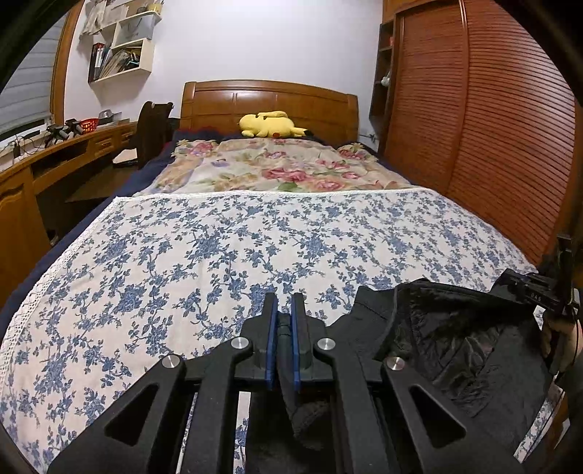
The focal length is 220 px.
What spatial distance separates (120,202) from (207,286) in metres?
0.493

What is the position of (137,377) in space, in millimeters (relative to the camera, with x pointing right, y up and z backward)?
(-175, -155, -190)

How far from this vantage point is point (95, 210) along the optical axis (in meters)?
0.505

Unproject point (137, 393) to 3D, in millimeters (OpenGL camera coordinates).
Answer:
(-46, -46, -48)

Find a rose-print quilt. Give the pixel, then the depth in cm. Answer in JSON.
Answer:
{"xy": [277, 168], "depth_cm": 96.5}

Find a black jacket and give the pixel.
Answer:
[456, 343]

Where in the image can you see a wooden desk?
(44, 160)

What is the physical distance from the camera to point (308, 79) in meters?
1.435

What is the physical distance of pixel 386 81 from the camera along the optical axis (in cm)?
123.7

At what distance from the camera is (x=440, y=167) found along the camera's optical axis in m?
0.946

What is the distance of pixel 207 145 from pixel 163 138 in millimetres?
298

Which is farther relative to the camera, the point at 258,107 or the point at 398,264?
the point at 258,107

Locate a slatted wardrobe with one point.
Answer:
(492, 128)

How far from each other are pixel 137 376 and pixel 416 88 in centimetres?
172.2

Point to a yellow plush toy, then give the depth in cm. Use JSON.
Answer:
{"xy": [270, 124], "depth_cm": 136.5}

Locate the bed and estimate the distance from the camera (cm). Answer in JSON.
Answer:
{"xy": [219, 255], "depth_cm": 39.6}

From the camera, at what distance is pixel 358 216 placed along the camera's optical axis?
59.6 cm

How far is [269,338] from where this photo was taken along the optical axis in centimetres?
8.4

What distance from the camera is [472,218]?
2.022 feet

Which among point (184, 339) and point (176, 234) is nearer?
point (184, 339)

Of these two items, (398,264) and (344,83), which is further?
(344,83)

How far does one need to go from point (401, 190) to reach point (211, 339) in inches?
32.58

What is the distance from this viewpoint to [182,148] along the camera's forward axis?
1.136 meters
